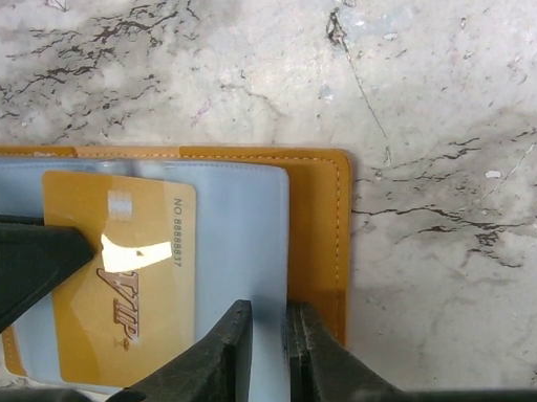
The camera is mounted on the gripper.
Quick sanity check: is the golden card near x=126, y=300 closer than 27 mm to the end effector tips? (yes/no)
no
